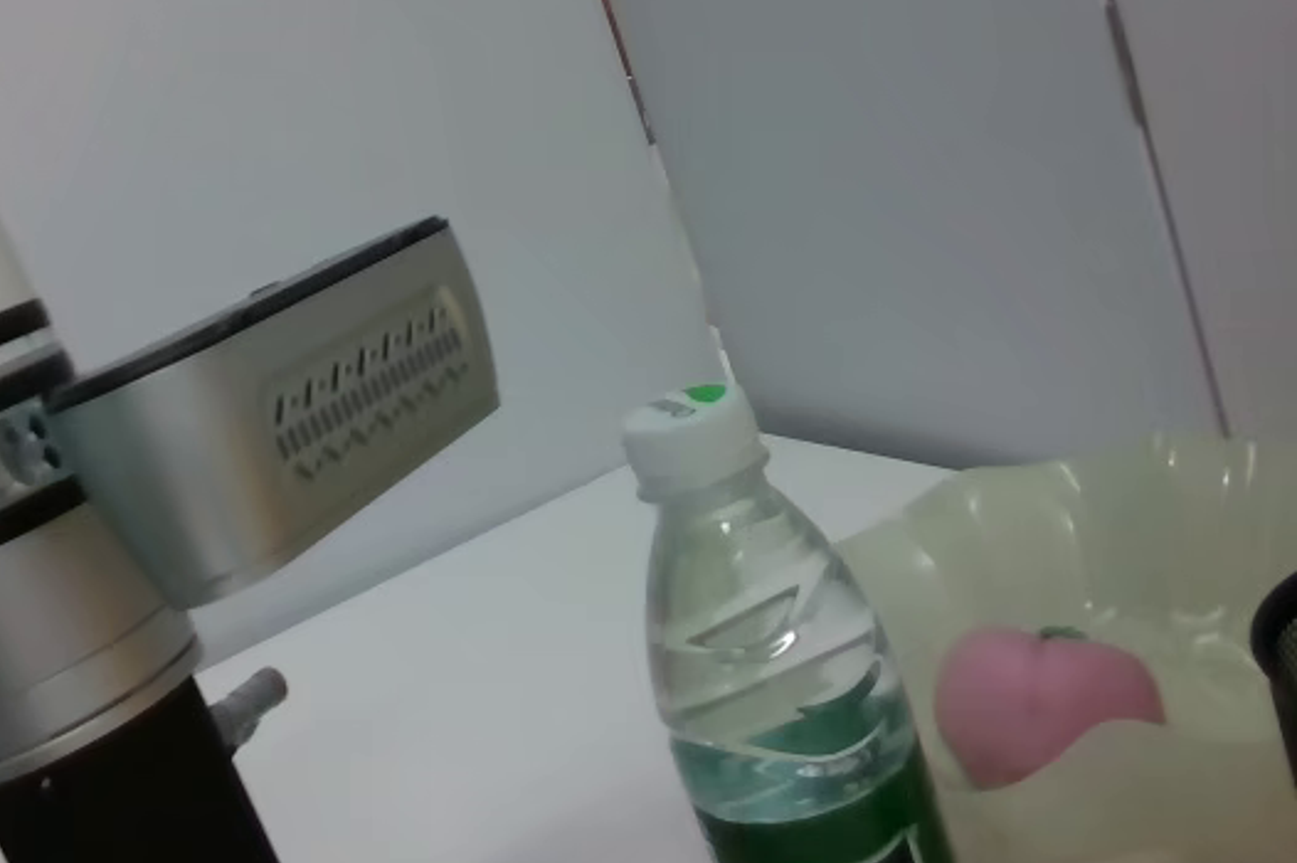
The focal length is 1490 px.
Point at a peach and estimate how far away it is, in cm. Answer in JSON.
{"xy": [1046, 694], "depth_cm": 44.2}
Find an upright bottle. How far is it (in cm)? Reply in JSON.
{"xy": [777, 723], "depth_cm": 35.2}
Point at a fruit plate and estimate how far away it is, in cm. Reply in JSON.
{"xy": [1174, 499], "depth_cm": 54.7}
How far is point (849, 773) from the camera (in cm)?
35.2
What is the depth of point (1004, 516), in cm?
56.2
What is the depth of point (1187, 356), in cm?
59.7
